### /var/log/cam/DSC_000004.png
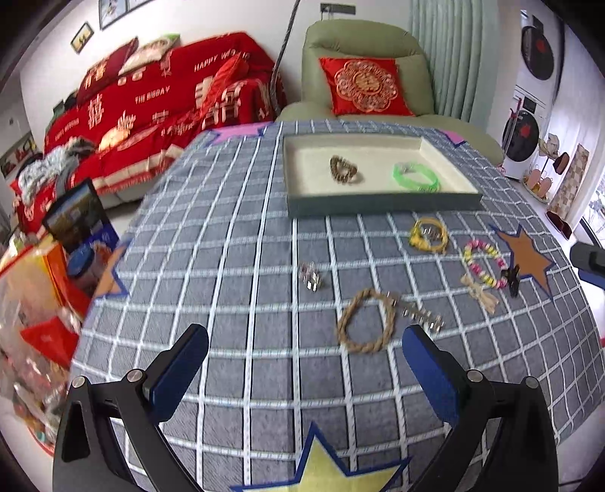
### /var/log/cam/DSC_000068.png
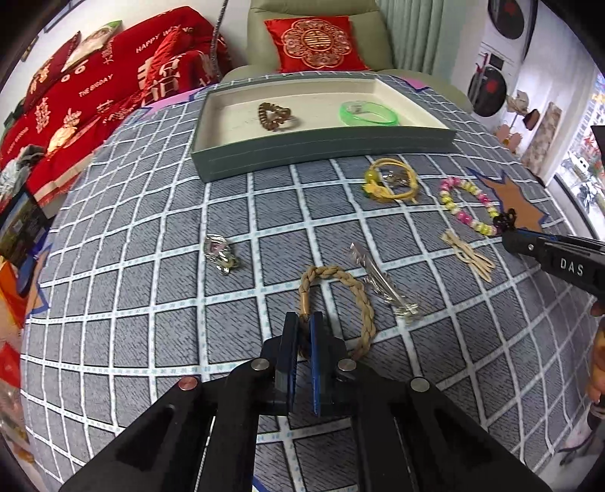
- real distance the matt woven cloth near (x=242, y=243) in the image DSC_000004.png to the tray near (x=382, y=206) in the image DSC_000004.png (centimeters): 17.3
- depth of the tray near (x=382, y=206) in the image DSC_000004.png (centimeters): 27.2
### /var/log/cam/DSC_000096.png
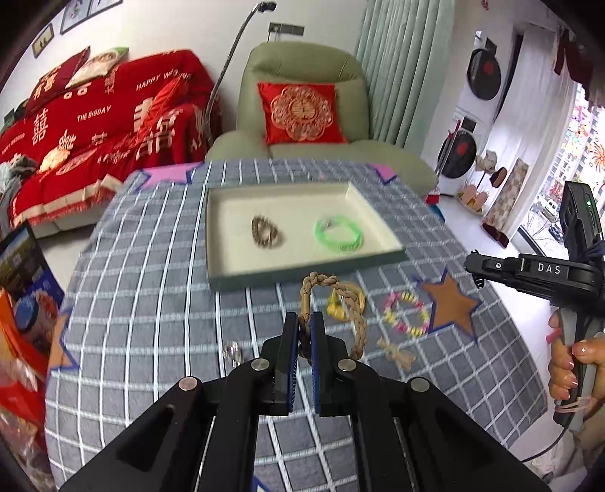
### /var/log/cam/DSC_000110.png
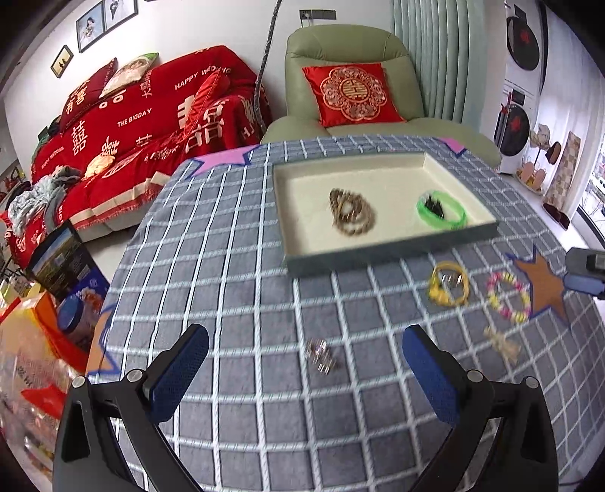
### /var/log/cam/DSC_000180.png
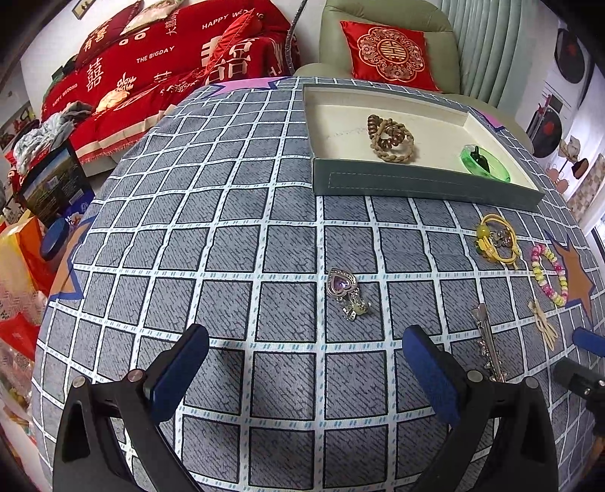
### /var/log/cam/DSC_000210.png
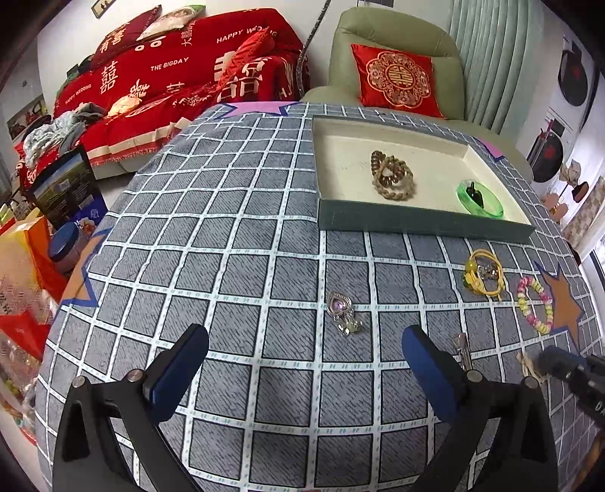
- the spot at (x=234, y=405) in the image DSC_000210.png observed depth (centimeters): 11.8
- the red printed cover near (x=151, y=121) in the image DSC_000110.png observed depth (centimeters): 108.2
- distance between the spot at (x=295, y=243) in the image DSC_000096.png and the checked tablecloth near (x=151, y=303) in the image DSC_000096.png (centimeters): 22.8
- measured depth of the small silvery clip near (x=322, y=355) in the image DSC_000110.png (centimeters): 18.3
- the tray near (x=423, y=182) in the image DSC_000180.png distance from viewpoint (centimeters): 16.5
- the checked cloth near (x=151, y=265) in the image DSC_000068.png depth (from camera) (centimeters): 14.8
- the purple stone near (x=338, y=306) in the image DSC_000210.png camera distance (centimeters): 16.1
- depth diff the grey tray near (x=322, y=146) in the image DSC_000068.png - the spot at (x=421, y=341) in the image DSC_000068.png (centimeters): 7.2
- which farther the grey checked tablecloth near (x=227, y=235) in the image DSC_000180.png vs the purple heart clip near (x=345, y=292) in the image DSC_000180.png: grey checked tablecloth
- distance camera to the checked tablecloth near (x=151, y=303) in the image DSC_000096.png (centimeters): 24.8
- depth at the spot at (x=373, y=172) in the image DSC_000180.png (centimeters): 15.9
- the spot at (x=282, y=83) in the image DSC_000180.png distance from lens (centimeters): 36.3
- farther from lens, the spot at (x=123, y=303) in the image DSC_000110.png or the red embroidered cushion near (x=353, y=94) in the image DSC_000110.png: red embroidered cushion near (x=353, y=94) in the image DSC_000110.png
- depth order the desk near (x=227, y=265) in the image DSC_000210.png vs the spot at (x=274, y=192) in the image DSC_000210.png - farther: spot at (x=274, y=192) in the image DSC_000210.png
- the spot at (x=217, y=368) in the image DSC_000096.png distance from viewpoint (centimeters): 21.3
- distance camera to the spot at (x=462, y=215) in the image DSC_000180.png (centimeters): 17.3
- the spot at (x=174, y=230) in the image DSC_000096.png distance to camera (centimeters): 34.5
